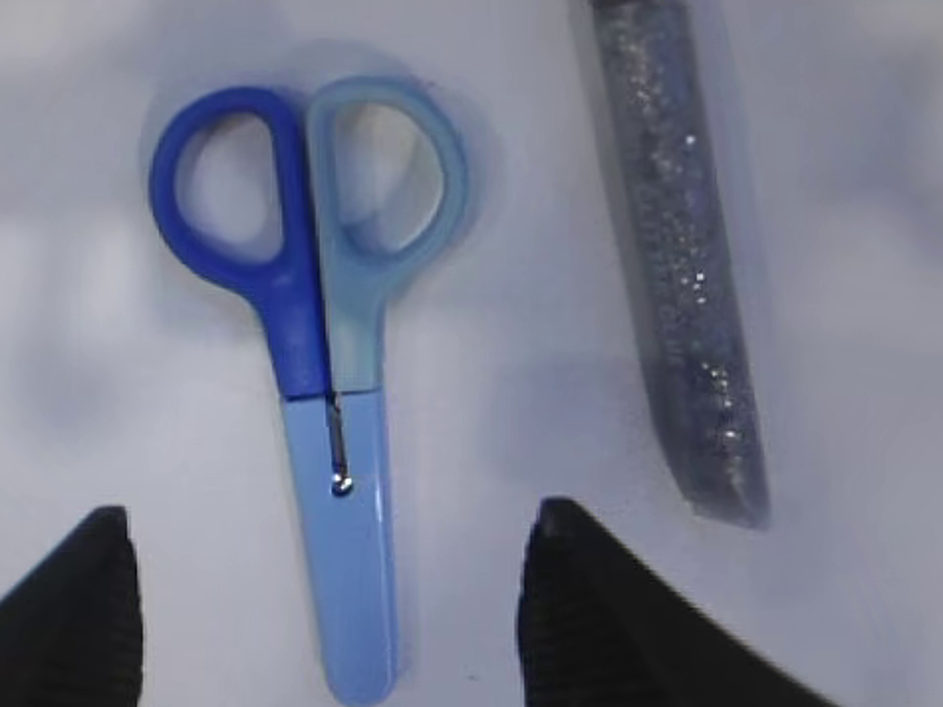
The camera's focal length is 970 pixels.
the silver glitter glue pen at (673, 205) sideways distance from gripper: 58 mm right
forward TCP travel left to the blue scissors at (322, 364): 54 mm
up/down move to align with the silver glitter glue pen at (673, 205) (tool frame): 25 mm up
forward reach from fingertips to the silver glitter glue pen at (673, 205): 53 mm
